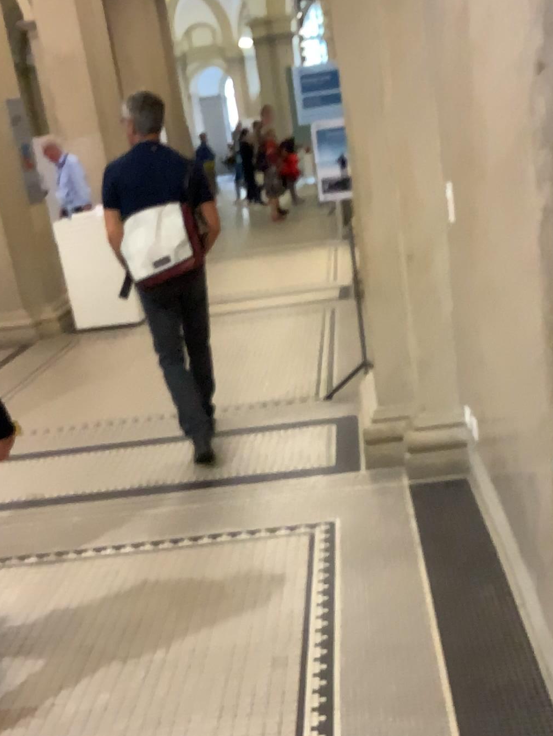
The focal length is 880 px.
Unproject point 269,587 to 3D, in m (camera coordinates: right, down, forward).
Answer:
(-0.02, 0.77, 3.06)

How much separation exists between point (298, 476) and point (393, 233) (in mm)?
1171

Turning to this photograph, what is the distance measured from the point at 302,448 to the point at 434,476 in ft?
2.64

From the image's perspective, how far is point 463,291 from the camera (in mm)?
3324

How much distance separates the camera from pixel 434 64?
295 centimetres

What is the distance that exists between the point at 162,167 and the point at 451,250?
149 cm

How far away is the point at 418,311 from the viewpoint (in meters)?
3.82

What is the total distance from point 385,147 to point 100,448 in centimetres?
223

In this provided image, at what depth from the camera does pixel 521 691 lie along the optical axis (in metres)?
2.31

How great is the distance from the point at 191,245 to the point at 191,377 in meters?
0.67

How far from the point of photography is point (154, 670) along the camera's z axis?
2671 mm

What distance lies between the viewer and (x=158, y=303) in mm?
4402

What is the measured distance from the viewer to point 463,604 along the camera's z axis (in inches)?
109

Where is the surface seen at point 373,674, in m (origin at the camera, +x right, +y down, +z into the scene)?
(0.28, 0.88, 2.49)

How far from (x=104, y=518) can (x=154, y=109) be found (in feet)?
6.44

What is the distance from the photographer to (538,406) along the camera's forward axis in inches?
80.4

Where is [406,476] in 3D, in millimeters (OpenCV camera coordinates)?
(572, 481, 3871)

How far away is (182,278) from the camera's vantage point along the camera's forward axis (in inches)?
177
